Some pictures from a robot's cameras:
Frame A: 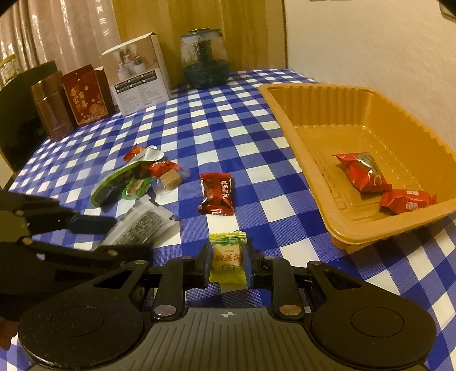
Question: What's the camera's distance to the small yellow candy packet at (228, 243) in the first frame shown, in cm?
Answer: 14.3 cm

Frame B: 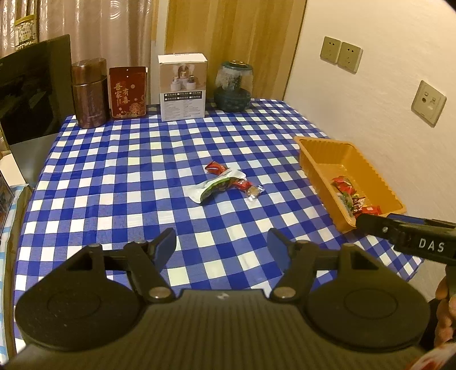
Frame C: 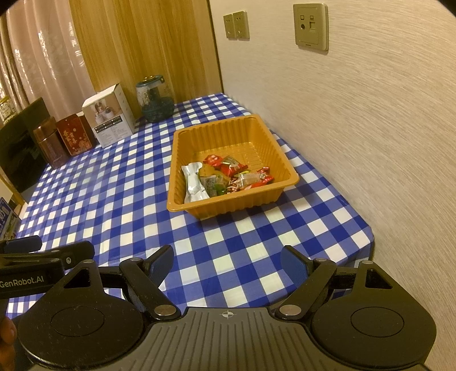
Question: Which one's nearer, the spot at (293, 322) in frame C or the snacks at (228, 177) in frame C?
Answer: the spot at (293, 322) in frame C

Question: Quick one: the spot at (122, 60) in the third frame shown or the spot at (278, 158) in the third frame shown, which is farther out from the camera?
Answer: the spot at (122, 60) in the third frame shown

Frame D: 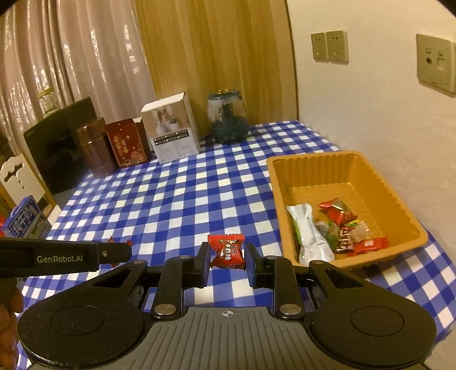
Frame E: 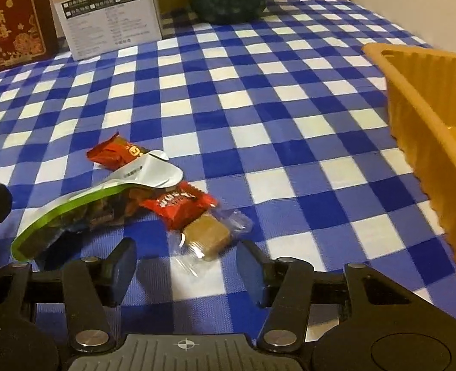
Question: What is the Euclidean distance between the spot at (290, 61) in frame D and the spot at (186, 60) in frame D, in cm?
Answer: 35.5 cm

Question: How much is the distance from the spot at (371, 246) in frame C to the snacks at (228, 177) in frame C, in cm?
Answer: 30.3 cm

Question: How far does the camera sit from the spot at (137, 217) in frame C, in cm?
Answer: 40.2 cm

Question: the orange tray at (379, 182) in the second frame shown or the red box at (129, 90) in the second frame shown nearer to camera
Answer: the orange tray

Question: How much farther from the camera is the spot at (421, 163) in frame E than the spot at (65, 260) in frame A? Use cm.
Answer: 9.7 cm

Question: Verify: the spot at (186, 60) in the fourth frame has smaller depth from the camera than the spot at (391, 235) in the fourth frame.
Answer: no

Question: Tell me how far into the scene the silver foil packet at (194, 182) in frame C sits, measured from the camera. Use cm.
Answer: 37.7 cm

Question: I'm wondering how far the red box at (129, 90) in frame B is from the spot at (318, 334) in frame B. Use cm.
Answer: 62.4 cm

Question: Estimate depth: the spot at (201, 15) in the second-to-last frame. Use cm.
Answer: 49.2 cm

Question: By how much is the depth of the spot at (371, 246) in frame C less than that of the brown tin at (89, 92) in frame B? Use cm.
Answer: 16.7 cm

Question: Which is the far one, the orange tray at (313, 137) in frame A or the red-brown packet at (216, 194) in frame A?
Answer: the orange tray

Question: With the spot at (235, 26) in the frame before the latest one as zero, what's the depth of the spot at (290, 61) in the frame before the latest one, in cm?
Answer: 9.1 cm

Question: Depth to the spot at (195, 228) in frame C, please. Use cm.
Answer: 36.1 cm

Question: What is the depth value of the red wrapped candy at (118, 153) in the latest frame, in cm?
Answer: 21.3 cm

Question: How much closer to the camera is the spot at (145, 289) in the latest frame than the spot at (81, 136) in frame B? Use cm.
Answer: 32.9 cm

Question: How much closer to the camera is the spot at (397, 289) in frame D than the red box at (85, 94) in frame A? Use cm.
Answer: 21.7 cm

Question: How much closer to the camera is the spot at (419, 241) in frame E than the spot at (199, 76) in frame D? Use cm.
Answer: 45.0 cm

